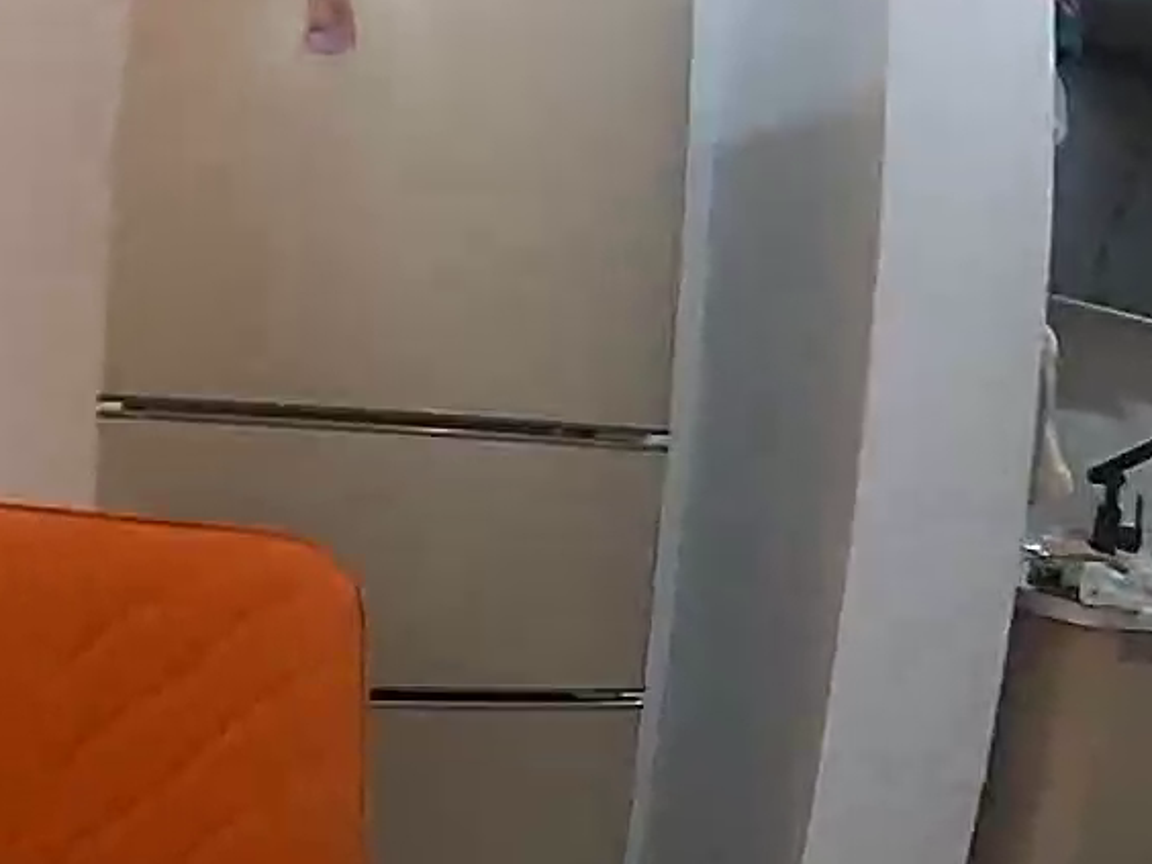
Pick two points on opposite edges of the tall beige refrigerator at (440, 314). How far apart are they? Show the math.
Actual size ≈ 50.2 cm
Edge pixels: (111, 292), (671, 330)
Size in the image = √((671 - 111)² + (330 - 292)²) = 561 px
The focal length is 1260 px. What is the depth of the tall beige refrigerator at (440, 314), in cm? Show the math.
Distance from the camera = focal length · actual size / size in the image = 1260 · 50.2 / 561 = 112.7 cm
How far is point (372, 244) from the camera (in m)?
1.060
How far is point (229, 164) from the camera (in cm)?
102.5
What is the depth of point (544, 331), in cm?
110.1
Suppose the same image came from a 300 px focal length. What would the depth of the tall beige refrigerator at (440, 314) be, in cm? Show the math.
Distance from the camera = focal length · actual size / size in the image = 300 · 50.2 / 561 = 26.8 cm
